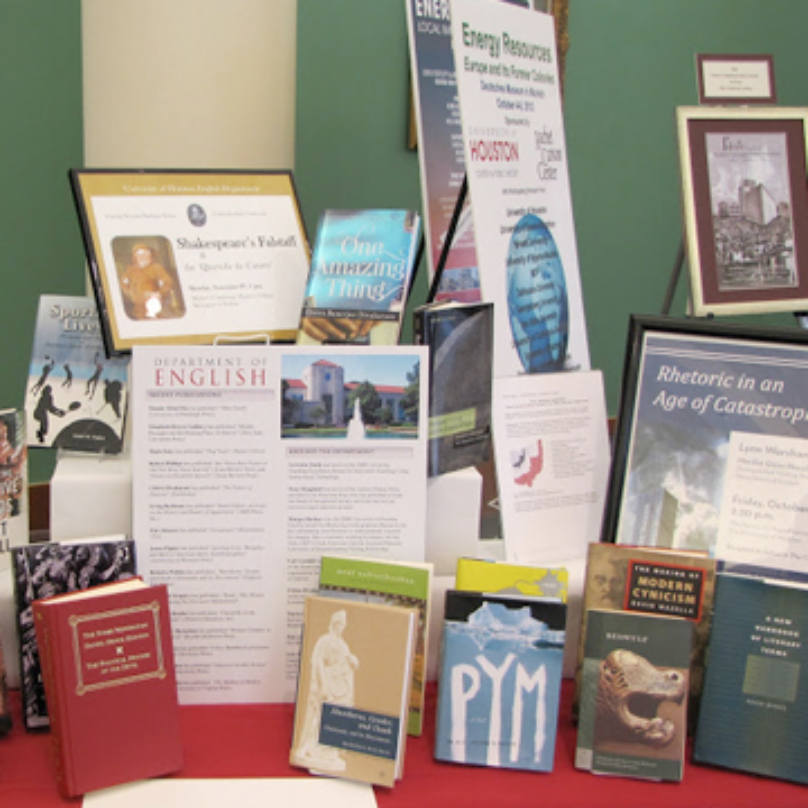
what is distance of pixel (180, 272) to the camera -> 1.908 m.
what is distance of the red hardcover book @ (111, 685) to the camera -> 1.507 m.
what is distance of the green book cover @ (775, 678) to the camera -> 1.559 m.
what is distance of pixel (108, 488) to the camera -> 1.747 m.
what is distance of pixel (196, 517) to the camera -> 1.688 m.
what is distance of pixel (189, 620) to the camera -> 1.688 m.
